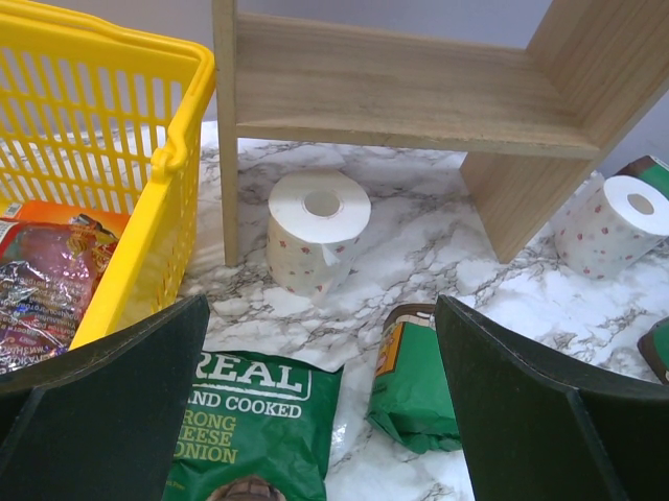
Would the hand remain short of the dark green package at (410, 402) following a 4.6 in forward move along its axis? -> no
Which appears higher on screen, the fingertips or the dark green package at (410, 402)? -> the fingertips
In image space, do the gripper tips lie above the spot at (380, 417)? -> yes
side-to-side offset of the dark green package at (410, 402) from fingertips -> right: 7 cm
